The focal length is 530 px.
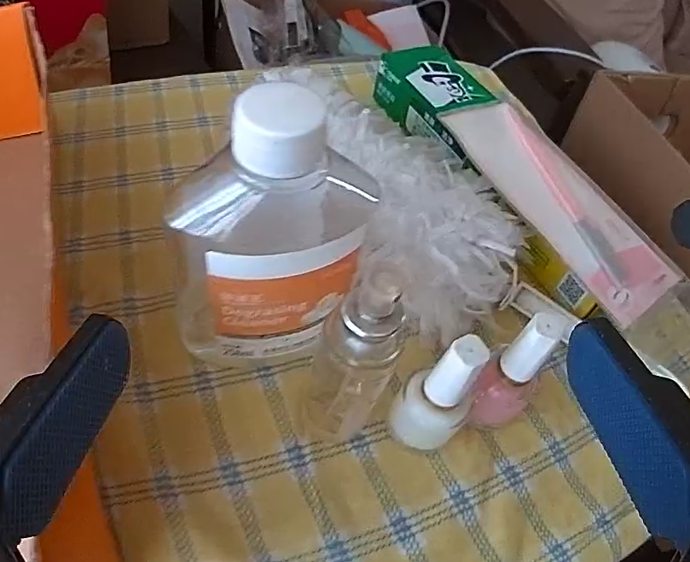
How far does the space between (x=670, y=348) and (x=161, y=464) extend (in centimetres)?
28.7

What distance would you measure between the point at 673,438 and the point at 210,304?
0.163m

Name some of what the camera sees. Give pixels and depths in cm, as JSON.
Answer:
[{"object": "checked tablecloth", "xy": [317, 517], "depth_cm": 20.8}]

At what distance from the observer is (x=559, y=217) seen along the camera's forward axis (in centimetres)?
27.9

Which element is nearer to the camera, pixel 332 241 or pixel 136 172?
pixel 332 241

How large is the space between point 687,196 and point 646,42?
863 mm

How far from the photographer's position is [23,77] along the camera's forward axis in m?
0.264

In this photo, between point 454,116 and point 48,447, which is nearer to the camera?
point 48,447

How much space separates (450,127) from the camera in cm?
30.5

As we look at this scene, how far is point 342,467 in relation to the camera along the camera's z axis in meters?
0.224

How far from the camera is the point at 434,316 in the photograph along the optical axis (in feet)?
0.812

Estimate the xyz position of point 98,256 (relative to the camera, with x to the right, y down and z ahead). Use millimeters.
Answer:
(-133, -9, 264)

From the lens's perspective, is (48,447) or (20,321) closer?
(48,447)

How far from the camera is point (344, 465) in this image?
0.224m

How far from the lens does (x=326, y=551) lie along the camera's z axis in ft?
0.652

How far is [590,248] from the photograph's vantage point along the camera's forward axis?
267mm

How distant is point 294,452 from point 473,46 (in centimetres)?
68.2

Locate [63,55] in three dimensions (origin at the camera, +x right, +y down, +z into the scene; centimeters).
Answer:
(-35.2, -26.0, 53.9)
